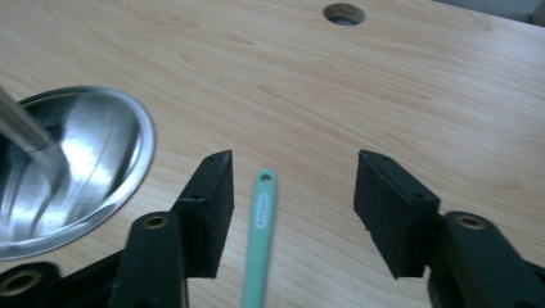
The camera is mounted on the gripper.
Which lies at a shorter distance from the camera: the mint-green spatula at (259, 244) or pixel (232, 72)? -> That's the mint-green spatula at (259, 244).
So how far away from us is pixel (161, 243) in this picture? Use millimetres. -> About 60 mm.
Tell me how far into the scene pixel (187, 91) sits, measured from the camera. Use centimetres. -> Pixel (187, 91) sits about 24.8 cm away.
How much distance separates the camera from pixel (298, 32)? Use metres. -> Estimated at 0.303 m.
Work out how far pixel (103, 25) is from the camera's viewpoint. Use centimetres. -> About 30.7 cm from the camera.
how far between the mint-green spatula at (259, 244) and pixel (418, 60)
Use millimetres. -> About 240 mm, straight-line.
